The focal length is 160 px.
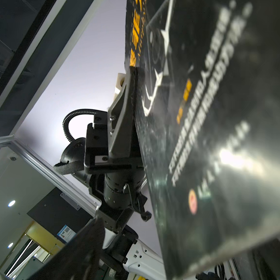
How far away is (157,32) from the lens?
0.091m

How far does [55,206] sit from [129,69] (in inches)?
34.72

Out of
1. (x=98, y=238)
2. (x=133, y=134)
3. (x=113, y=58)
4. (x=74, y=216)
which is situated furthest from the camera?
(x=74, y=216)

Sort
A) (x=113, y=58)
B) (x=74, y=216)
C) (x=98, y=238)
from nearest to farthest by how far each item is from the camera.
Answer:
(x=98, y=238)
(x=113, y=58)
(x=74, y=216)

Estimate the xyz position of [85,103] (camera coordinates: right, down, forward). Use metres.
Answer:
(-0.217, -0.146, 0.738)

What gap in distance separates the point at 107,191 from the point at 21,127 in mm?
723

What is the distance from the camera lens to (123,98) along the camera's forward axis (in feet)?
0.581

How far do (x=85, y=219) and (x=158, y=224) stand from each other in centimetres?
88.7

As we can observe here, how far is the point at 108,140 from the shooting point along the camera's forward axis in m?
0.189

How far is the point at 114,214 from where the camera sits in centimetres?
28.7

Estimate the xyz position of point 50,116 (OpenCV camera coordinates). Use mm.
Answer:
(-364, -95, 779)

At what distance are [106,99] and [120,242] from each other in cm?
48.8

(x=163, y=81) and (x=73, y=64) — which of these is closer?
(x=163, y=81)

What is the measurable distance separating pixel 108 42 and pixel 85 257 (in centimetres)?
73.5

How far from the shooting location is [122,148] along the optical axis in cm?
17.4

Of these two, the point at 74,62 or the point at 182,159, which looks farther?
the point at 74,62

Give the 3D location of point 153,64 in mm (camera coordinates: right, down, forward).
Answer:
(9, -43, 99)

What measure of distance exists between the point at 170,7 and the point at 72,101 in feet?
2.425

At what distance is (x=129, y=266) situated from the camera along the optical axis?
459 mm

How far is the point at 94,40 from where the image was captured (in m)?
0.693

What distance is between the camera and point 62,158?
0.278m

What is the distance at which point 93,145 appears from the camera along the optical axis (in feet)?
0.663

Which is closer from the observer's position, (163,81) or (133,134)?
(163,81)
